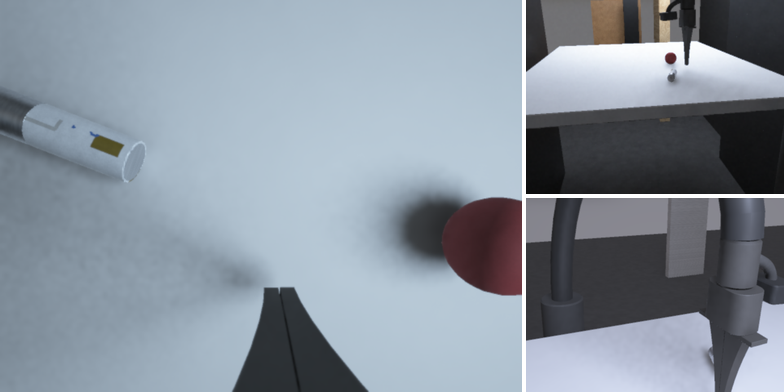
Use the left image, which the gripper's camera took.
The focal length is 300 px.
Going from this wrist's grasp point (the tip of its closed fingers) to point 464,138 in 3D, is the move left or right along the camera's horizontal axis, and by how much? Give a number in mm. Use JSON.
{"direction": "right", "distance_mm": 93}

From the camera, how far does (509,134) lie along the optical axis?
0.151 metres

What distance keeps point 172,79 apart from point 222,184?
0.057 metres

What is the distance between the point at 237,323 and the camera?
162 mm

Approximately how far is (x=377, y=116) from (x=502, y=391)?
164 millimetres

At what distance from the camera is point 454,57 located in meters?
0.147

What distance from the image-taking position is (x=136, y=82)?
150 millimetres

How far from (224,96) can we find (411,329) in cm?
15.6

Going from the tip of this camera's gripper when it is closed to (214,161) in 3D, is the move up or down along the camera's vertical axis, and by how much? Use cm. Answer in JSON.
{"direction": "up", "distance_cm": 6.5}

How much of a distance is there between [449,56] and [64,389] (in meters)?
0.267

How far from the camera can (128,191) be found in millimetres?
155

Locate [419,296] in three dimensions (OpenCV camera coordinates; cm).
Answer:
(8.4, 5.3, 15.9)

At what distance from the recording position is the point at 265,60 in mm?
148

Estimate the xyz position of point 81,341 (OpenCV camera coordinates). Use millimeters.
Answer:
(-97, 78, 163)

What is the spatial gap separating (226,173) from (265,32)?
0.234 ft

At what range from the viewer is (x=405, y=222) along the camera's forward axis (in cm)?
15.5

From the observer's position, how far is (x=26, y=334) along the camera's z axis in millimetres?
163

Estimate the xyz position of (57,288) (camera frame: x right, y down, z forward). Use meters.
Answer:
(-0.109, 0.049, 0.161)

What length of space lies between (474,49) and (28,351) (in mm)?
279

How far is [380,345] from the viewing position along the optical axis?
16.2 cm

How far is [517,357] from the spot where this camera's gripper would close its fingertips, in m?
0.136

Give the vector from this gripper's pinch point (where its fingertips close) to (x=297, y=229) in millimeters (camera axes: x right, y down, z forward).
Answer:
(11, -30, 12)
